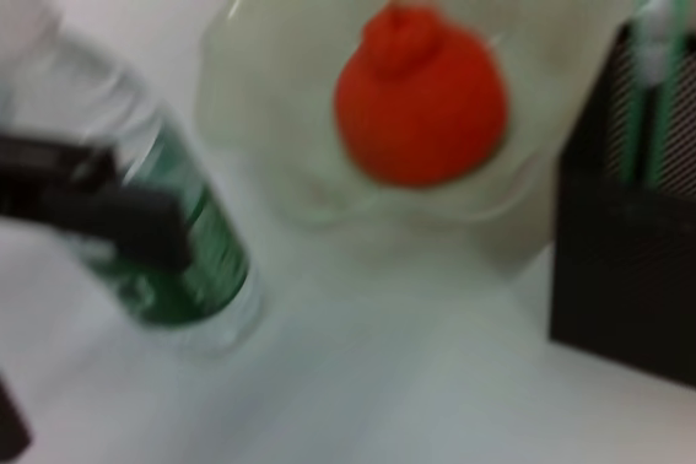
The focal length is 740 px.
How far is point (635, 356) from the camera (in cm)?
29.0
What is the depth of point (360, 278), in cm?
34.5
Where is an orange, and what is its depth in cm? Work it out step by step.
Pixel: (416, 100)
Edge pixels: (373, 177), (466, 30)
Apparent size = √((466 - 373)² + (177 - 30)²) = 174 px
Real size ≈ 7.9 cm
Depth = focal length × real size / apparent size = 740 × 7.9 / 174 = 33.6 cm
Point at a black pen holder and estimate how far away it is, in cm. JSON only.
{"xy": [676, 282], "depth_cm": 24.4}
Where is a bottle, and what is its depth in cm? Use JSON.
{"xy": [214, 263], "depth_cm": 29.6}
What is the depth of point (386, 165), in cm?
35.3
